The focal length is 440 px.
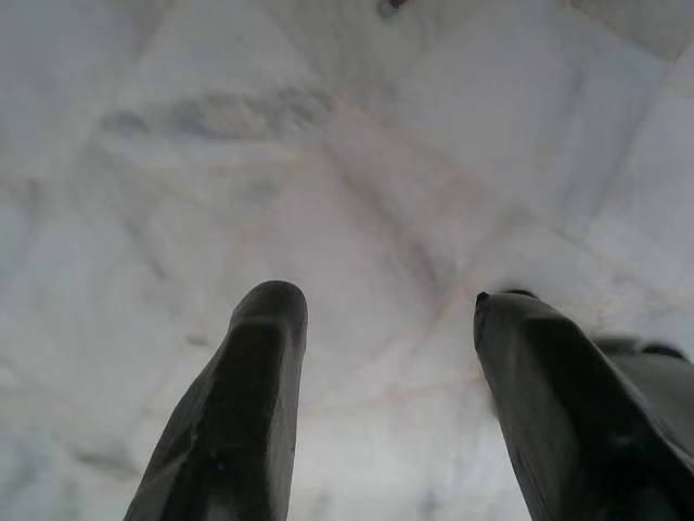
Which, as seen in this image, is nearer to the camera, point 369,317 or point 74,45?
point 369,317

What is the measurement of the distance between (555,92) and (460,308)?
0.349m

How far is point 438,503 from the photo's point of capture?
649 mm

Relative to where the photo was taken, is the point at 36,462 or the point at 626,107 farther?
the point at 36,462

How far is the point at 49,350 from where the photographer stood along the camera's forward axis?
79.4 cm

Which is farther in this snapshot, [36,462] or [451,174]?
[36,462]

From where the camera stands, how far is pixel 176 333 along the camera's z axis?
69.9cm

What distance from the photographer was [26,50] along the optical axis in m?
0.882

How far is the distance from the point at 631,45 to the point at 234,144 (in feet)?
2.007

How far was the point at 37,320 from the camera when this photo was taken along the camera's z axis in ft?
2.626

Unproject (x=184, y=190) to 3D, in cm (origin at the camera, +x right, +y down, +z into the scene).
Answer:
(-26.6, -11.1, 70.5)

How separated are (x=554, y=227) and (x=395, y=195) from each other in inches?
9.30

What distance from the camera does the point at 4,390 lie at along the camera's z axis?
2.688ft

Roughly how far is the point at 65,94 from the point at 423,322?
31.82 inches

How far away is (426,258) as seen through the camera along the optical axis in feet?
2.152

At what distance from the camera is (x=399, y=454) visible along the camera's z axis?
65.5 centimetres

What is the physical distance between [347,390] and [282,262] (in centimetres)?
21.8

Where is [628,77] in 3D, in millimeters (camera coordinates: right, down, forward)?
(406, -266, 639)

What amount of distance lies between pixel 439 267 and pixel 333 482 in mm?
363

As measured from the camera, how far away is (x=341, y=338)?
666 millimetres

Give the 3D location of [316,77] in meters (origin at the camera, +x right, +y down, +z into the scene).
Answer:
(-0.054, -0.282, 0.683)
